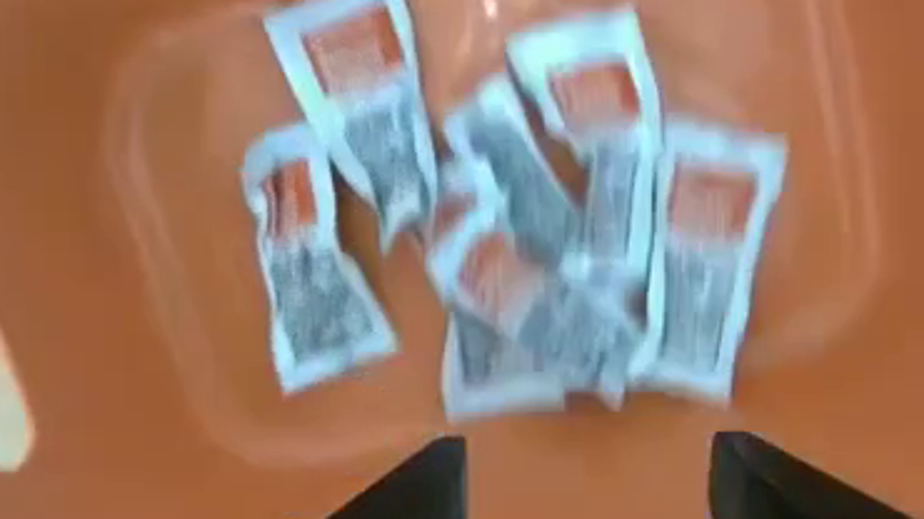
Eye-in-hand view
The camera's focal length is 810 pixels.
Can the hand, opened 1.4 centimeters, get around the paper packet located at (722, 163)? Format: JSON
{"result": false}
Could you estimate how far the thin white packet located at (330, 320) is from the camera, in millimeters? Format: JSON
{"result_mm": 201}
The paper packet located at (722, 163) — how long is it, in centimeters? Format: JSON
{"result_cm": 6.4}
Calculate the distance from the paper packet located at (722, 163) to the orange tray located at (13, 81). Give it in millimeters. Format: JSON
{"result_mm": 156}
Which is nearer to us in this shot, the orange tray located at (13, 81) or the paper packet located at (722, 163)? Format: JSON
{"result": "orange tray"}
